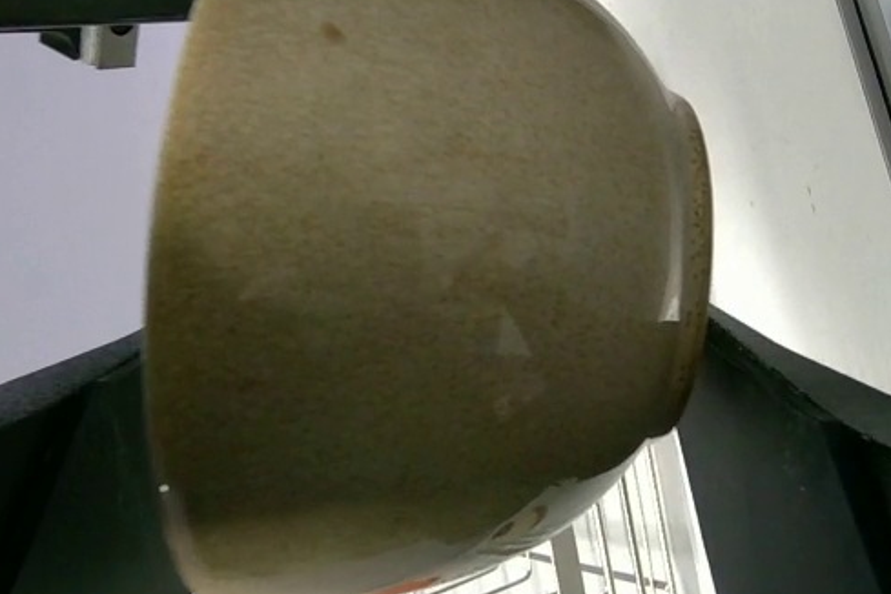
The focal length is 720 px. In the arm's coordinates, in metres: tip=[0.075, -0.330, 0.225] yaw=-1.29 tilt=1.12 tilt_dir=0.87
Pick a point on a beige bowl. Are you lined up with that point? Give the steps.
Beige bowl: at (416, 288)
Where the gripper would land if lowered vertically: (876, 252)
Error right in the picture ≈ 0.055 m (measured parallel to the ground, though from here the point appears left of the landing spot)
Error up in the picture ≈ 0.012 m (measured parallel to the ground, though from here the point appears below the landing spot)
Picture right, in the arm's axes = (cos(yaw), sin(yaw)) = (cos(-1.29), sin(-1.29)) = (0.277, -0.961)
Picture up, in the arm's axes = (-sin(yaw), cos(yaw)) = (0.961, 0.277)
Move = error right × picture right + error up × picture up = 0.055 × (0.277, -0.961) + 0.012 × (0.961, 0.277) = (0.027, -0.050) m
Target = tip + move = (0.075, -0.330) + (0.027, -0.050) = (0.102, -0.380) m
Length of the move = √(0.027² + (-0.050)²) = 0.057 m
Lined up (within 0.02 m)? 0.057 ≥ 0.02, so no
